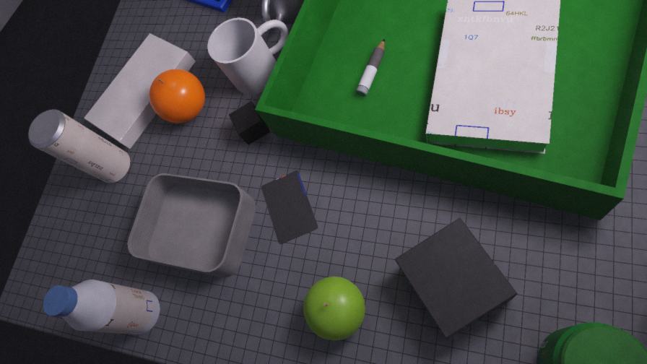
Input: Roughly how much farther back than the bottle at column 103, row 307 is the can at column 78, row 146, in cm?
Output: 9.0
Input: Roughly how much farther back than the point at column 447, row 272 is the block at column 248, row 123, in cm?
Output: 14.7
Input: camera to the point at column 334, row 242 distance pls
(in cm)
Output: 55.6
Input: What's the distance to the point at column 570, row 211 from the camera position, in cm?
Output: 49.5
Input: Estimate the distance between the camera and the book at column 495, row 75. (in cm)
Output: 54.2
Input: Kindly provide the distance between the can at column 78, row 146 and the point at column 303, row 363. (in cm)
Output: 38.8
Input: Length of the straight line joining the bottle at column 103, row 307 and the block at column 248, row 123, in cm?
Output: 27.6
